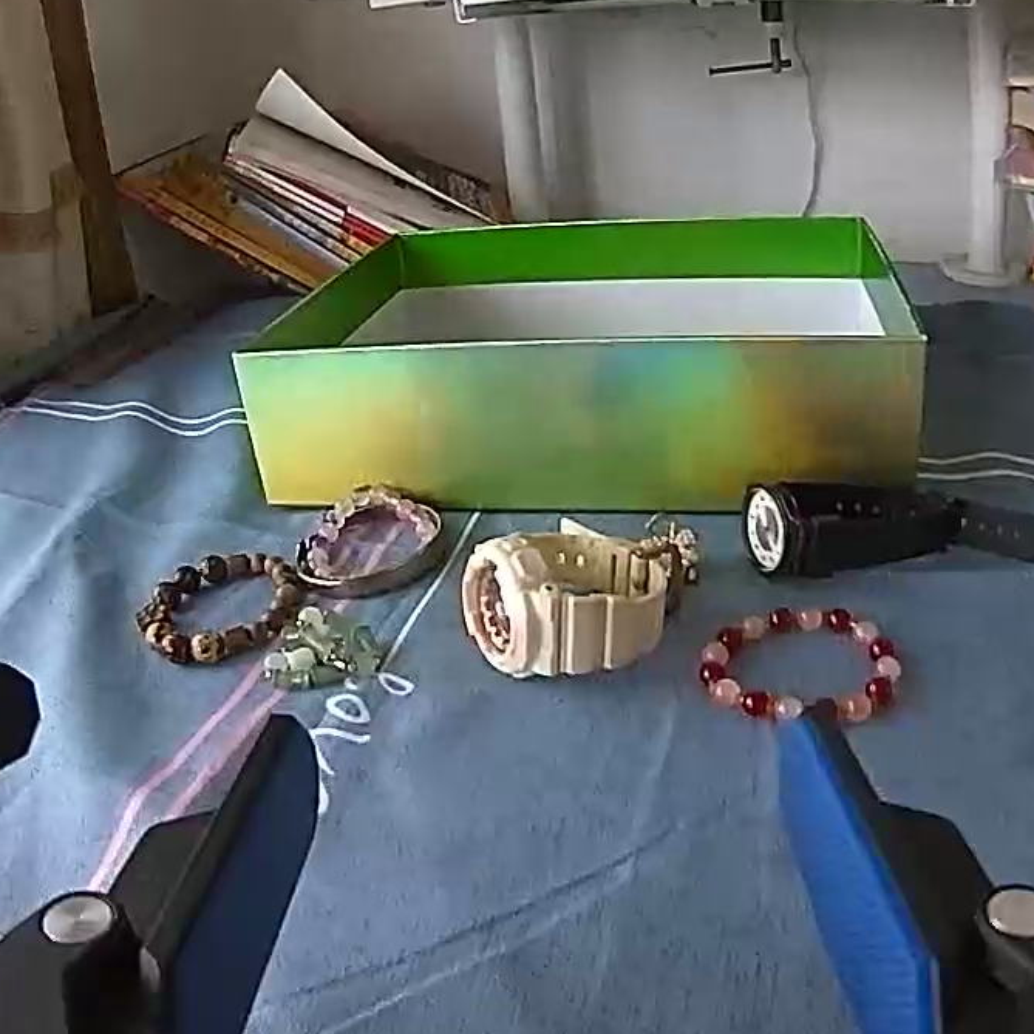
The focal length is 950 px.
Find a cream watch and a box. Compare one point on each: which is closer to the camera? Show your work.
Cream watch: pixel (555, 603), depth ≈ 27.3 cm
Box: pixel (512, 367), depth ≈ 35.6 cm
Compare the depths: 27.3 < 35.6
Closer: cream watch
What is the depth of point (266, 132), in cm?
61.4
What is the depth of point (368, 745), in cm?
27.3
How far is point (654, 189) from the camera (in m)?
0.746
